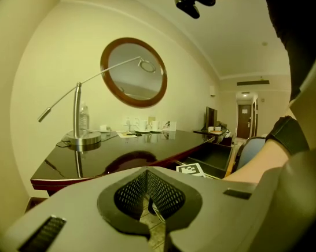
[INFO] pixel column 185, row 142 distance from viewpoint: 58.0 cm
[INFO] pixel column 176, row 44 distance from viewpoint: 117.6 cm
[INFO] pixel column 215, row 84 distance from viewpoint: 266.9 cm
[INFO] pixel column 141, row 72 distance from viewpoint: 81.5 cm
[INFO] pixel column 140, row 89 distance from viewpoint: 83.1 cm
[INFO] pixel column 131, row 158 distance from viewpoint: 28.5 cm
